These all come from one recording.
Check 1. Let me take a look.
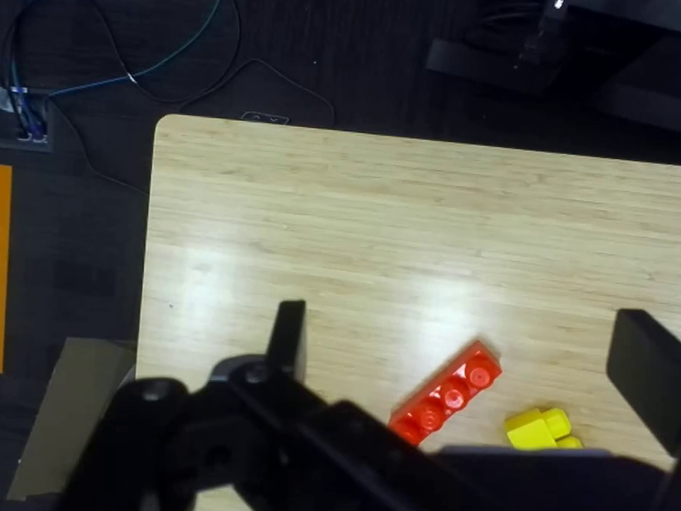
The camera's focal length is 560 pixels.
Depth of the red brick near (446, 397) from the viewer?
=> 20.7 in
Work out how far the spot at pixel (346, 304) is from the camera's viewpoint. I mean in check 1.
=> 23.5 in
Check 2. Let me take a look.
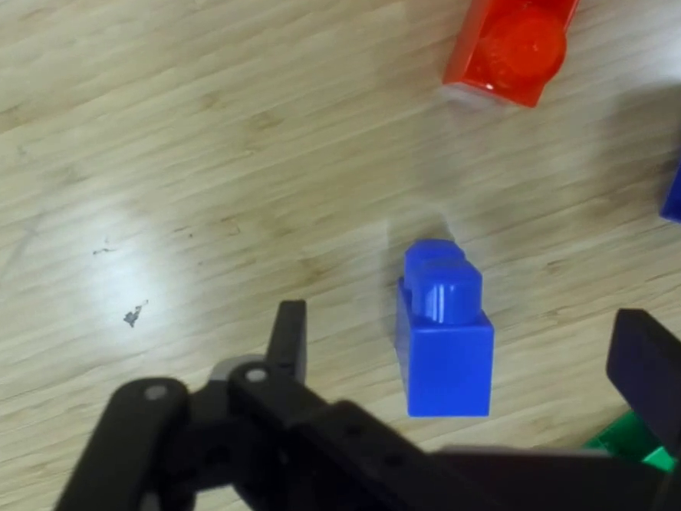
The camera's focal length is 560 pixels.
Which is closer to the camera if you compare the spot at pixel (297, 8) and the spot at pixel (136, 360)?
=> The spot at pixel (297, 8)
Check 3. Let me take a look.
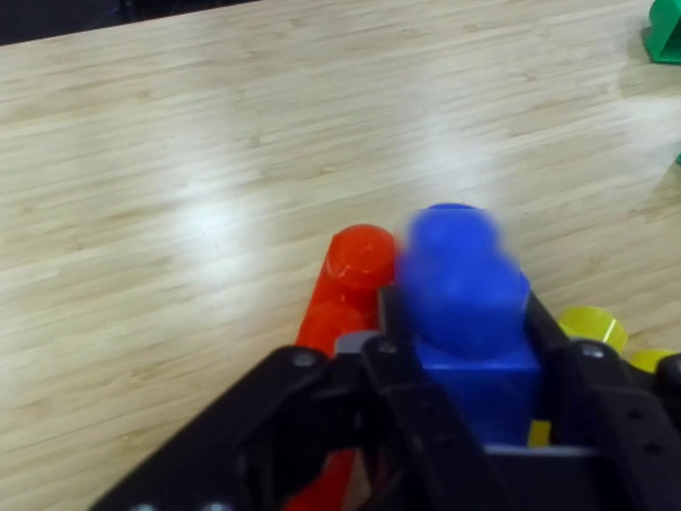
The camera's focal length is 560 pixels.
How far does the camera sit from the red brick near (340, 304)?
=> 7.2 in
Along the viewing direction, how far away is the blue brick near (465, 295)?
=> 5.4 in
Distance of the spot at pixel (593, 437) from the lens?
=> 3.9 in
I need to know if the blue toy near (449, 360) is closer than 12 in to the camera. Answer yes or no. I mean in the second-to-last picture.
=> Yes
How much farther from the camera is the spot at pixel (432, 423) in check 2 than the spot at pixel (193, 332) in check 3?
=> 2.4 in
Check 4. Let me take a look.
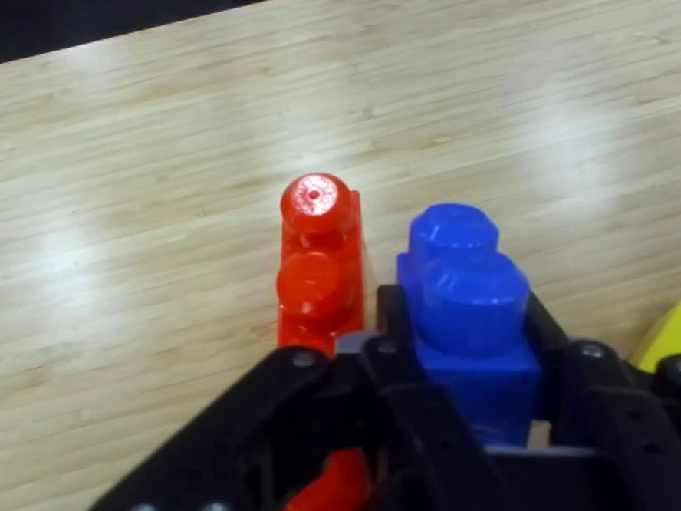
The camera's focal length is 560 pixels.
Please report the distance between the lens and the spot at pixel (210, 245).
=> 10.1 in
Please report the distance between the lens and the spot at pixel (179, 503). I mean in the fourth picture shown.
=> 3.2 in
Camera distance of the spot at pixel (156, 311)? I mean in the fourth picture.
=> 9.6 in
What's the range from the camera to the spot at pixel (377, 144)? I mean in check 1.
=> 22.7 in
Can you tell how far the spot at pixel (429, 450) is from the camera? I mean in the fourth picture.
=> 3.4 in
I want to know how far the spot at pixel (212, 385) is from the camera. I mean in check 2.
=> 4.7 in
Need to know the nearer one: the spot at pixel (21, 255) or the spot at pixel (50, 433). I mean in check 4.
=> The spot at pixel (50, 433)
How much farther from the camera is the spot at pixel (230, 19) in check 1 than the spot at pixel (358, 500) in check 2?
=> 52.2 in
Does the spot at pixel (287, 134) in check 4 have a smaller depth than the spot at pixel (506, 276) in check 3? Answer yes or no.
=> No
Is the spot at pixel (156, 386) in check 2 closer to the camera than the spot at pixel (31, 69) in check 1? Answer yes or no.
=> Yes
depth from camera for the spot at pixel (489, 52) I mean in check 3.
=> 12.7 in
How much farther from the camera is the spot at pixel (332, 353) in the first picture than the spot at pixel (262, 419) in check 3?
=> 20.0 in
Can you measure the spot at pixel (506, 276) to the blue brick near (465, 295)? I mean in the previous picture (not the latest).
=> 0.5 in
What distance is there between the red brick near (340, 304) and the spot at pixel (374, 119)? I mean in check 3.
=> 5.6 in
